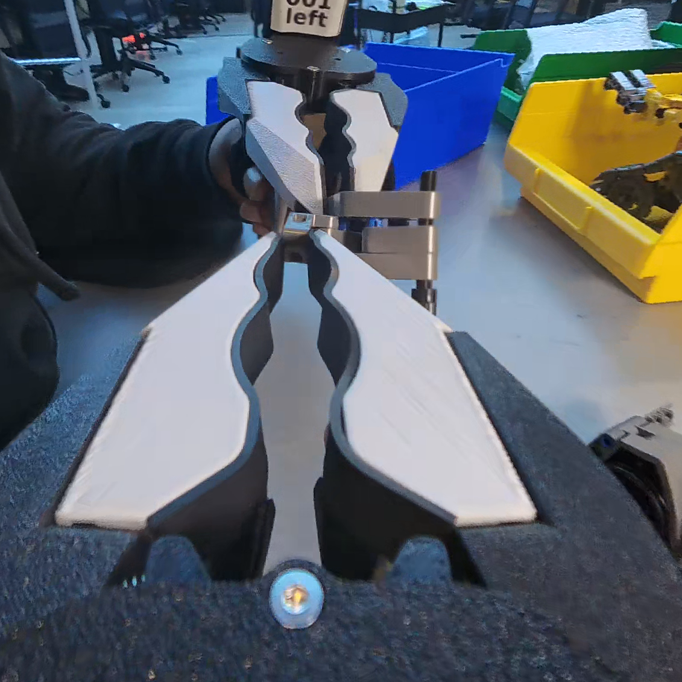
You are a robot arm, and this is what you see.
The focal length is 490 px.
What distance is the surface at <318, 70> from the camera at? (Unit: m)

0.224 meters

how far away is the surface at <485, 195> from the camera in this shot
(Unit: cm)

48.8 centimeters

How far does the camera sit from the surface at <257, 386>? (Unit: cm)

28.4 centimeters

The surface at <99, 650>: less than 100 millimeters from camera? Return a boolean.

true

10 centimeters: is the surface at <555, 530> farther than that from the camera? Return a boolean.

false

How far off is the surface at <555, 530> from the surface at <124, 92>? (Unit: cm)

447.2 centimeters

